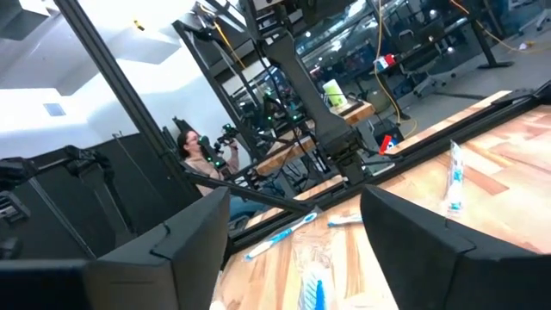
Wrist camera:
The spot at 73,63 has a depth from the camera of 11.7 ft.
From where the picture was taken, the spot at 422,51 is about 12.3 ft away.
The camera sees the spot at 84,195 at a depth of 8.2 ft.
